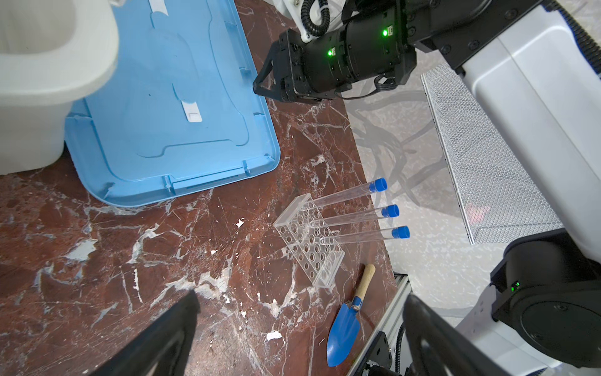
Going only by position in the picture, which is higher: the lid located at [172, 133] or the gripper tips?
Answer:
The lid located at [172, 133]
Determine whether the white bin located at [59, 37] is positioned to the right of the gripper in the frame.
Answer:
Nope
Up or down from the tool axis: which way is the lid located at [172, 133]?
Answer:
up
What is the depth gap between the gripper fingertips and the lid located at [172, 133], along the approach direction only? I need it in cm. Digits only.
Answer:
20.0
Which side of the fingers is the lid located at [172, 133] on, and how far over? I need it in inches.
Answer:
left 6.0
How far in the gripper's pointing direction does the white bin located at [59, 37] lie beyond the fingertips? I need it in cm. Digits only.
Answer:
3.5
